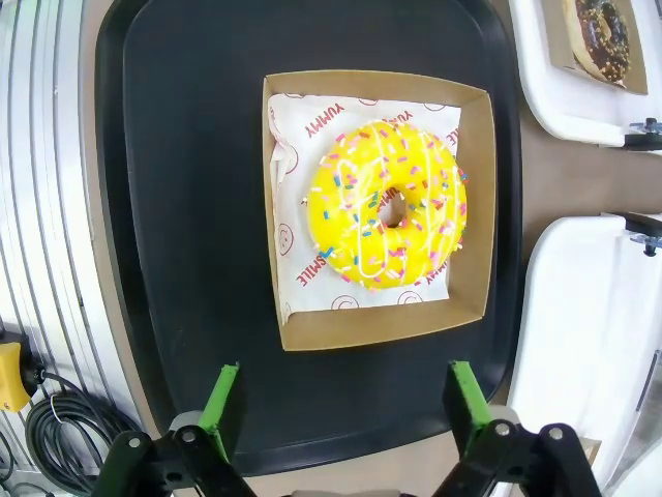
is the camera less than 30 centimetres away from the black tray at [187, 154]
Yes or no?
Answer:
Yes.
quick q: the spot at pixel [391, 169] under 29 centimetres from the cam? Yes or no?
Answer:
Yes.
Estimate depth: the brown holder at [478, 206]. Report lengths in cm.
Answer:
21.7
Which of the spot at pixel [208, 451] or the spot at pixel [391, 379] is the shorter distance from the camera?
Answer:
spot at pixel [208, 451]
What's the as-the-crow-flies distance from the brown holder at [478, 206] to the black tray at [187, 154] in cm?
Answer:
17.6
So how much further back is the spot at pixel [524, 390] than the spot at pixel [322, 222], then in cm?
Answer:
8.4
